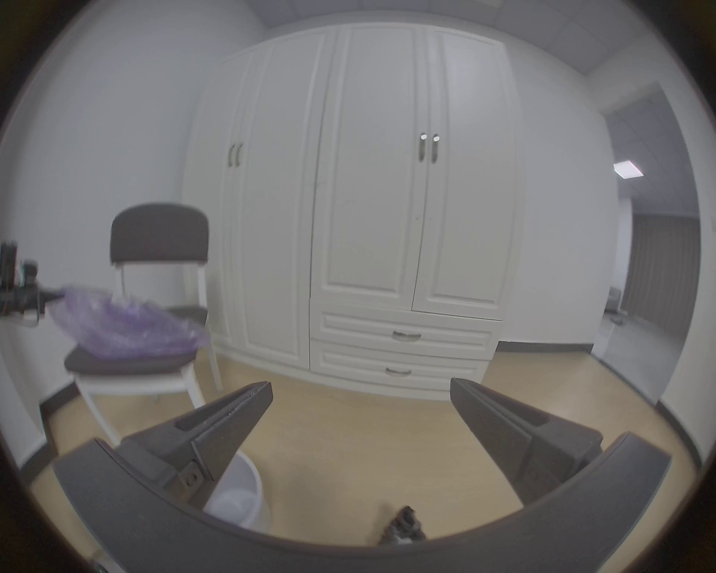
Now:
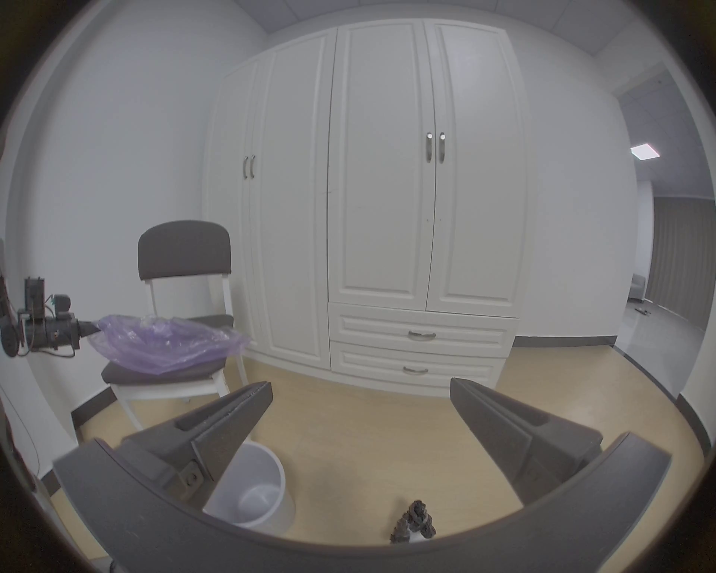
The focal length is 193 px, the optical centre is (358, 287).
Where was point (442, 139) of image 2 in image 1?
[435, 140]
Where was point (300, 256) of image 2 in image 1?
[282, 249]
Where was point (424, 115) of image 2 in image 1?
[421, 115]
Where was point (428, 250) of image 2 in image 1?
[416, 248]
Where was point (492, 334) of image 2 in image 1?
[477, 336]
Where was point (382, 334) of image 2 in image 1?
[366, 334]
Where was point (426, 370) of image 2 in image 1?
[409, 372]
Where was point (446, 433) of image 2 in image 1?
[430, 436]
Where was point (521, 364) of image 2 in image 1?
[502, 368]
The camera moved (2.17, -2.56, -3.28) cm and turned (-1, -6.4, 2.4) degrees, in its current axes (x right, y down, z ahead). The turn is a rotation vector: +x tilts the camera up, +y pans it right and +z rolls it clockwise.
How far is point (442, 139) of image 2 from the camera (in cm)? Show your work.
Same point in image 1: (435, 140)
Lens distortion: too large to triangulate
Estimated depth ≈ 54.4 cm
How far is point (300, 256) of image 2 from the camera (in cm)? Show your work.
Same point in image 1: (282, 249)
Lens distortion: small
Corrected for the turn = (282, 249) rotated by (1, 6.4, -2.4) degrees = (304, 250)
Parallax in y = 250 − 256 = -6 px, too small to triangulate
Estimated depth ≈ 79.2 cm
